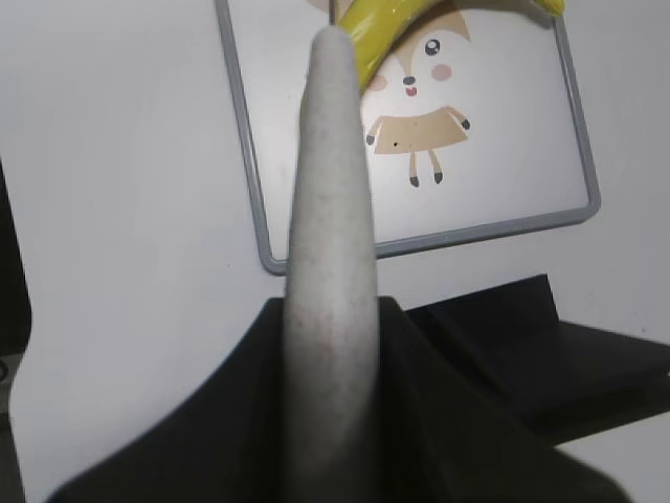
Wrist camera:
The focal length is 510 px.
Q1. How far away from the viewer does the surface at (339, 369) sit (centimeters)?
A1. 8.6 centimeters

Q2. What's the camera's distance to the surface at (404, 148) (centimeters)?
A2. 32.7 centimeters

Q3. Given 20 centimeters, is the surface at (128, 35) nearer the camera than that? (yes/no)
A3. no

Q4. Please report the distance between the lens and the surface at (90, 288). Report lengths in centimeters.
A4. 31.8 centimeters

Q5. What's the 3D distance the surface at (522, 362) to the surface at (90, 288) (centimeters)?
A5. 25.4 centimeters

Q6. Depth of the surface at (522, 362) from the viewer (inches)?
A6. 10.3 inches

